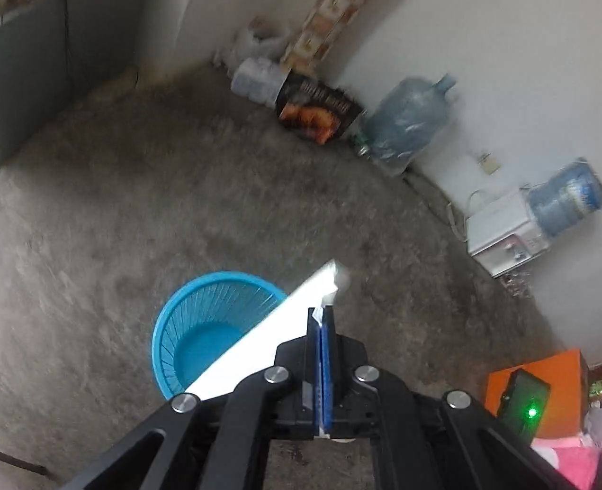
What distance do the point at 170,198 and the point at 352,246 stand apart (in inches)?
21.42

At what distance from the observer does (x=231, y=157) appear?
82.1cm

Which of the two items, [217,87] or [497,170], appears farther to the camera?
[497,170]

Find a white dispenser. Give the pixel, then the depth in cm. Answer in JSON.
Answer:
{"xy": [504, 232], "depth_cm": 110.4}

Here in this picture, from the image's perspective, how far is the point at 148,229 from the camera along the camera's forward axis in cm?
61.6

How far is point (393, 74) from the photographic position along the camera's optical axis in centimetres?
106.1

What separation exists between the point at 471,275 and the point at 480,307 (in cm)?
15.9

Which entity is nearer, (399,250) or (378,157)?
(399,250)

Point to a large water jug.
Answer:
(409, 118)

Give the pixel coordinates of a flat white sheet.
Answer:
(267, 331)

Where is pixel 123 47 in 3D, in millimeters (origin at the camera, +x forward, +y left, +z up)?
(644, 576, 630)

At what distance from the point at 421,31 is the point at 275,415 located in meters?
1.310

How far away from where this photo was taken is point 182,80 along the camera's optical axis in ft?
2.849

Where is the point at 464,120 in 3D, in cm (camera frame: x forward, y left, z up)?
(106.9, -72.4, 56.0)

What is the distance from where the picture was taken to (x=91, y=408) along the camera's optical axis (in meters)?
0.393

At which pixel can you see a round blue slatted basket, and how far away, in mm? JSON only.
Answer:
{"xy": [173, 322], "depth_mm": 399}

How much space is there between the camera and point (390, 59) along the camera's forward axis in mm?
1014

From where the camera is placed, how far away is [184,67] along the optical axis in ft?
2.905

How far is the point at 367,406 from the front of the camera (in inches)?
2.85

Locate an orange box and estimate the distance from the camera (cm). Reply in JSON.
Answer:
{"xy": [552, 369], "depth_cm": 62.6}

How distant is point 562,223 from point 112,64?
73.05 inches

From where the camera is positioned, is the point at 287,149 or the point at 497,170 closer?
the point at 287,149
